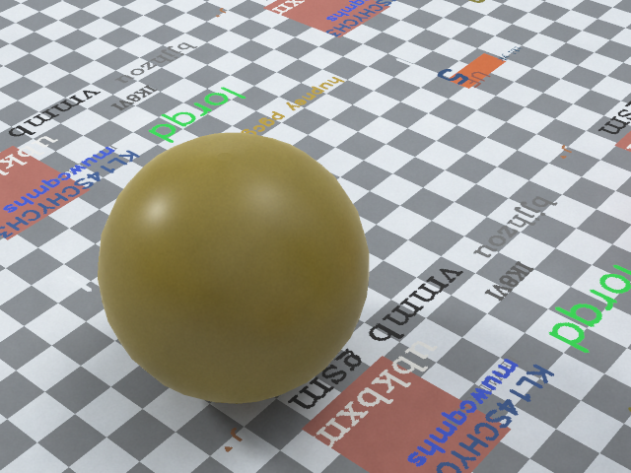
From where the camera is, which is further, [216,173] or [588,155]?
[588,155]

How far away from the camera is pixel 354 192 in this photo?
0.38 m

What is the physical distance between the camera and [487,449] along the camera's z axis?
0.29 m

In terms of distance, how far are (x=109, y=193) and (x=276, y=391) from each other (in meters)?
0.13

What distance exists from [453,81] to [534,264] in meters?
0.11

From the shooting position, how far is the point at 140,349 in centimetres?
27.6

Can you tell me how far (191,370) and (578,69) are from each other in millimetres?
240

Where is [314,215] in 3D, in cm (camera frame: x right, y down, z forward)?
(0.0, -0.5, 27.1)

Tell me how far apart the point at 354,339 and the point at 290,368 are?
0.05 m

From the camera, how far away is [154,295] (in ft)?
0.87

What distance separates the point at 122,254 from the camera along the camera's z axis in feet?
0.89

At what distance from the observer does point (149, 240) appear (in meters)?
0.27

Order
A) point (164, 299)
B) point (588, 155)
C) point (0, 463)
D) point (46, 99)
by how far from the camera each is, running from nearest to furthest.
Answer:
point (164, 299)
point (0, 463)
point (588, 155)
point (46, 99)

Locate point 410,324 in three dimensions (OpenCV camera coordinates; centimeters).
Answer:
(2.9, 2.6, 33.0)

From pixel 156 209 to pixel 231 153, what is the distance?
0.078 ft

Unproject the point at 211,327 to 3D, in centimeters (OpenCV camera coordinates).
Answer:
(-2.5, 2.2, 26.3)

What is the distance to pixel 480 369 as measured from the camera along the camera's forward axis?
0.32m

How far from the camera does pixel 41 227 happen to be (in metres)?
0.37

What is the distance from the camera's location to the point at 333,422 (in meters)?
0.30

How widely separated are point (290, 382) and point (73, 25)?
10.19 inches

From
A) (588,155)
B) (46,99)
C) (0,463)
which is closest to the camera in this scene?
(0,463)

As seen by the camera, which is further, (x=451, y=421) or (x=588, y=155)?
(x=588, y=155)
